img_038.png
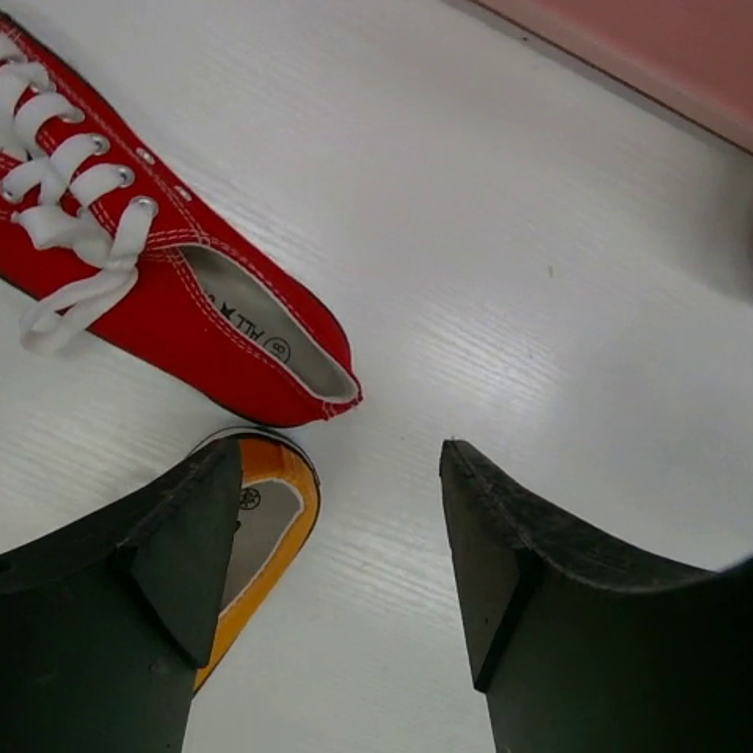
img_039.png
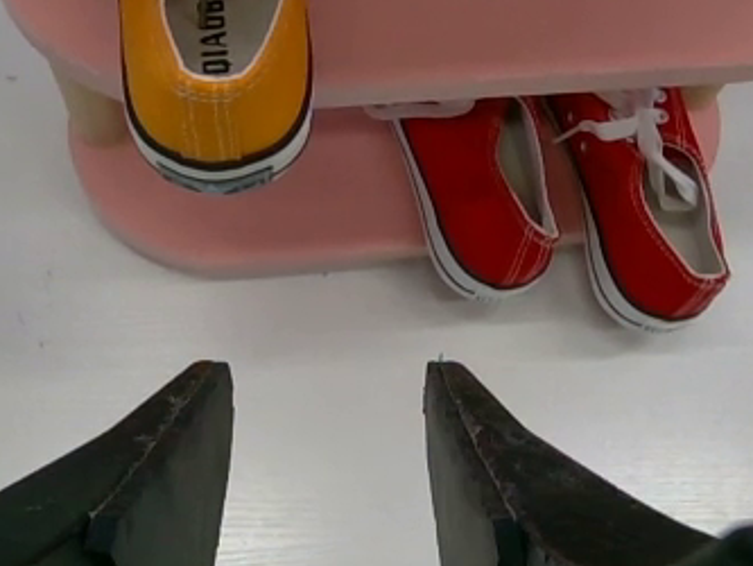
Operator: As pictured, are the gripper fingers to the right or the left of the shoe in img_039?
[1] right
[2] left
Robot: 2
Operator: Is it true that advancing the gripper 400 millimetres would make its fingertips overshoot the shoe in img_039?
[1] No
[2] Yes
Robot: 2
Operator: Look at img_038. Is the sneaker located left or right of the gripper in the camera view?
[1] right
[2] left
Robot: 2
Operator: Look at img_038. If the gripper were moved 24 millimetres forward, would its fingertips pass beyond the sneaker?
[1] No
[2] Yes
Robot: 1
